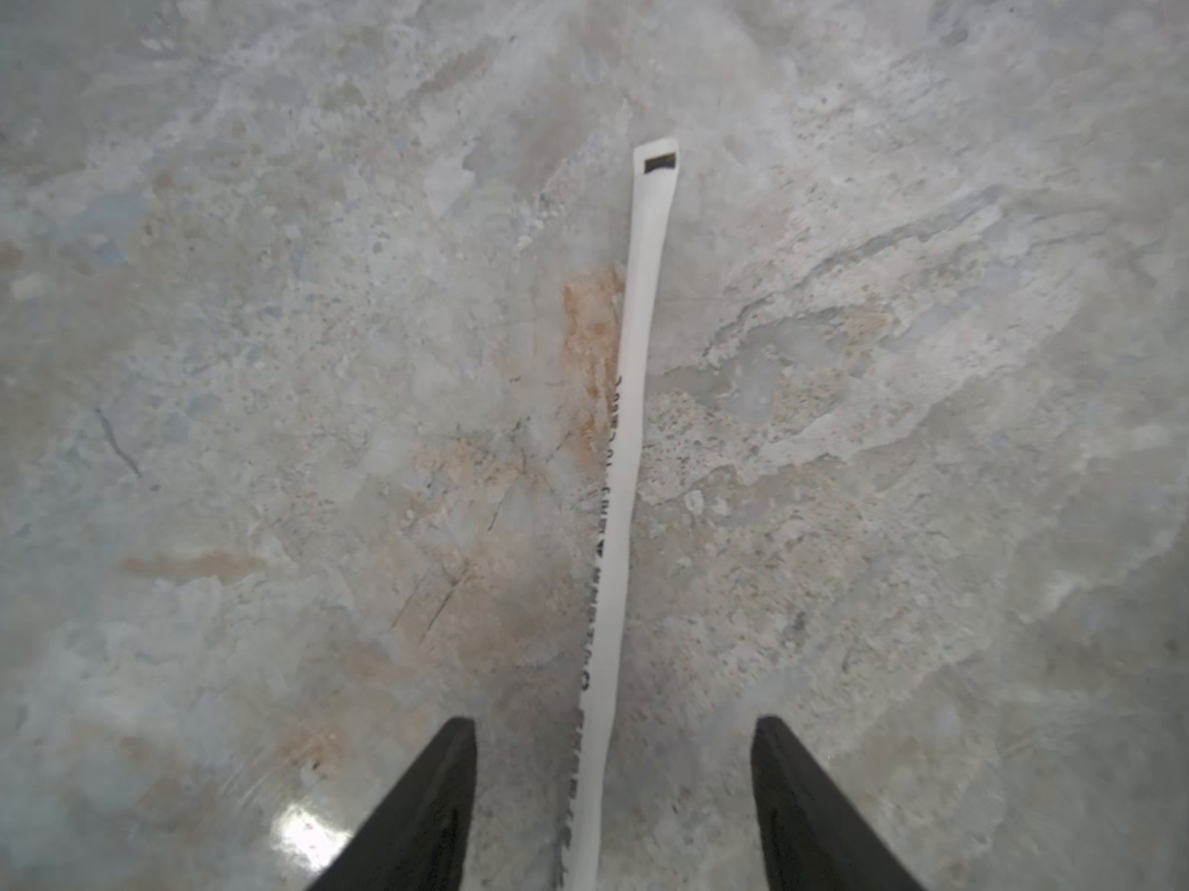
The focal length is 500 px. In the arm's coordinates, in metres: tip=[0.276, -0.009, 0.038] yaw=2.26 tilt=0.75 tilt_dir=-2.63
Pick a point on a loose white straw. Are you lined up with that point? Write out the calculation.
Loose white straw: pixel (623, 462)
Going straight down, the gripper lands at: (603, 709)
Error right in the image: about 0.005 m
Error up in the image: about 0.056 m
Image right, in the arm's axes = (cos(yaw), sin(yaw)) = (cos(2.26), sin(2.26)) = (-0.636, 0.772)
Image up, in the arm's axes = (-sin(yaw), cos(yaw)) = (-0.772, -0.636)
Move = error right * image right + error up * image up = 0.005 * (-0.636, 0.772) + 0.056 * (-0.772, -0.636) = (-0.046, -0.032) m
Goal = tip + move = (0.276, -0.009) + (-0.046, -0.032) = (0.230, -0.041) m
Distance to move = sqrt((-0.046)^2 + (-0.032)^2) = 0.056 m
Lined up (within 0.02 m)? 0.056 >= 0.02, so no
